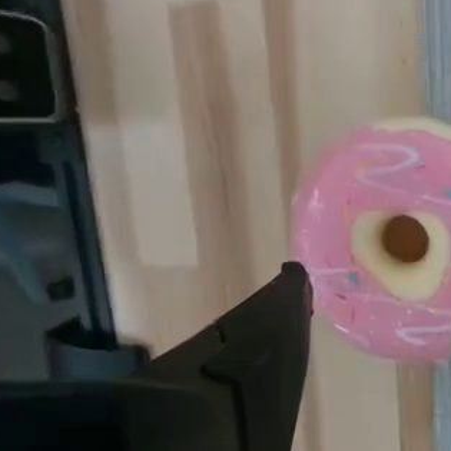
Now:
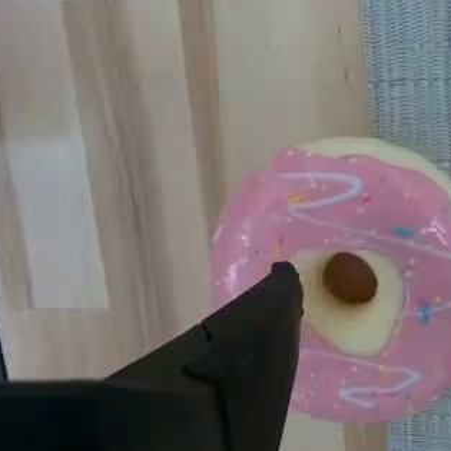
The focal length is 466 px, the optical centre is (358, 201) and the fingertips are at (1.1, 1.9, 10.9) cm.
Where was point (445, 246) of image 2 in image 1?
out of view
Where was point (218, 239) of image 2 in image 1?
[296, 202]
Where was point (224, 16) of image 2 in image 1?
[301, 14]
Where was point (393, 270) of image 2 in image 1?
[443, 227]
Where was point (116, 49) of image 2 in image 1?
[210, 44]
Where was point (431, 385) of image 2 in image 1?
out of view
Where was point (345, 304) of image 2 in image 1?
[401, 259]
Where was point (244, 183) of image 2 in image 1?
[318, 156]
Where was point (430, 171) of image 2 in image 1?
out of view
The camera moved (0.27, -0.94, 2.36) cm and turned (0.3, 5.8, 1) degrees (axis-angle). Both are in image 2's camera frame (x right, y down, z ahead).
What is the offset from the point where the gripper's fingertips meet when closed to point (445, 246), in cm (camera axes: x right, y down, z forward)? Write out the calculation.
Same point in image 1: out of view, so can't triangulate
Estimated depth ~ 11.5 cm
Right of the camera = (x - centre x) * depth / focal length = (445 - 358) * 11.5 / 466 = 2.1 cm
Down from the camera = (y - centre y) * depth / focal length = (246 - 201) * 11.5 / 466 = 1.1 cm
From the fingertips = (right, down, depth) - fingertips = (2.1, 1.1, 11.5) - (1.1, 1.9, 10.9) = (1.0, -0.8, 0.6) cm
Between the fingers? maybe
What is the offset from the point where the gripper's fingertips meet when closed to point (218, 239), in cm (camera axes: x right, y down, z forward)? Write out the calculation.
Same point in image 1: (296, 202)
Lens distortion: small
With the camera's turn undone = (296, 202) rotated by (-0.3, -5.8, -1) degrees = (247, 206)
Disparity in y = 206 - 239 = -33 px
Pixels from centre = 206 - 201 = 5 px
Depth = (focal length * move down - pixels from centre * move ahead) / disparity = (466 * (-0.94) - 5 * 2.36) / (-33) = (-438.04 - 11.8) / (-33) = -449.84 / (-33) = 13.6 cm
Right of the camera = (x - centre x) * depth / focal length = (218 - 358) * 13.6 / 466 = -4.1 cm
Down from the camera = (y - centre y) * depth / focal length = (239 - 201) * 13.6 / 466 = 1.1 cm
From the fingertips = (right, down, depth) - fingertips = (-4.1, 1.1, 13.6) - (1.1, 1.9, 10.9) = (-5.2, -0.8, 2.7) cm
Between the fingers? no
